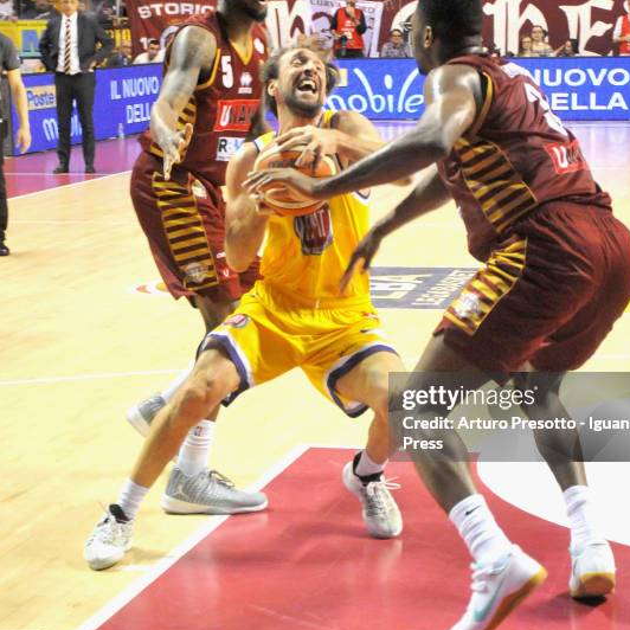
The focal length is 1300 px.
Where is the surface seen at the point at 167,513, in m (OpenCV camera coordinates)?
(-0.56, 0.76, 4.98)

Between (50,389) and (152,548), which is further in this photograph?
(50,389)

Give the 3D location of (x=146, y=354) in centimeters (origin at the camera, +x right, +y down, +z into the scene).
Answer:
(-97, 23, 747)

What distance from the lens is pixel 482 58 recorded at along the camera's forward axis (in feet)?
12.6

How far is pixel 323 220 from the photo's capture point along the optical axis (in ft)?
15.2

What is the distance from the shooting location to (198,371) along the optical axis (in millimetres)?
4455

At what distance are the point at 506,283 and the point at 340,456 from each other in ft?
6.25

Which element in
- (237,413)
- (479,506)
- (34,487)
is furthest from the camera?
(237,413)

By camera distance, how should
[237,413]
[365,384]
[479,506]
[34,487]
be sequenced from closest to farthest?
[479,506], [365,384], [34,487], [237,413]

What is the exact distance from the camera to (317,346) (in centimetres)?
455

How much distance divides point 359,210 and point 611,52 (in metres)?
17.7

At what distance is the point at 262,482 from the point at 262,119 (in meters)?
1.58

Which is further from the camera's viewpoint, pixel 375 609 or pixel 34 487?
pixel 34 487

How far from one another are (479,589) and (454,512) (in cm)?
24

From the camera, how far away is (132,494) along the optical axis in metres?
4.53

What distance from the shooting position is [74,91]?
1560 cm

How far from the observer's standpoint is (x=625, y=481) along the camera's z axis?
16.9 ft

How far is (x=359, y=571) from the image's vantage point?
4368 millimetres

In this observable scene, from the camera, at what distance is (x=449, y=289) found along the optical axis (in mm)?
8985

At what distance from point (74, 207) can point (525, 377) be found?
31.6 feet

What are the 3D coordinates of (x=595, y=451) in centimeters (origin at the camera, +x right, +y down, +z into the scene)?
(119, 58, 554)

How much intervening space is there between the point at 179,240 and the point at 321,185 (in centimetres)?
189
